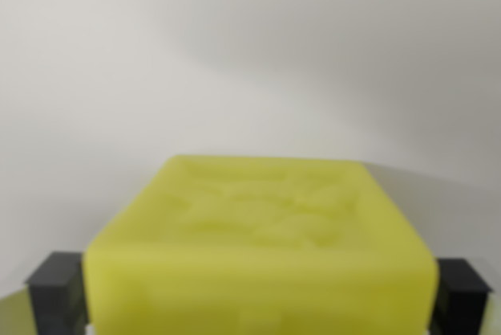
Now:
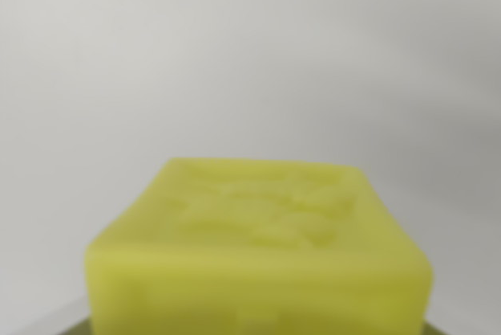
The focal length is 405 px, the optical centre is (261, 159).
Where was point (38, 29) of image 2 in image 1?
out of view
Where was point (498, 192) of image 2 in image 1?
out of view
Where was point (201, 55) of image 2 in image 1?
[65, 84]
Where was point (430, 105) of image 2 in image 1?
out of view
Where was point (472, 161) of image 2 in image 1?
out of view
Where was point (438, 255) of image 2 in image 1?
out of view
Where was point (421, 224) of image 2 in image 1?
out of view
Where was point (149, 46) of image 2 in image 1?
out of view
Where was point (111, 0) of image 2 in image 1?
out of view
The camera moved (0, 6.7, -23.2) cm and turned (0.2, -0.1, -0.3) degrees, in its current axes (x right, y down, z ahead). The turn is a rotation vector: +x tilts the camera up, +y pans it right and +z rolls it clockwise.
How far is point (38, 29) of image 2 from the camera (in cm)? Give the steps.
Match in image 1: out of view, so can't triangulate
Estimated depth ≈ 33.4 cm
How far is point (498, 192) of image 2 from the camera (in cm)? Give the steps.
Match in image 1: out of view, so can't triangulate
Estimated depth ≈ 36.4 cm
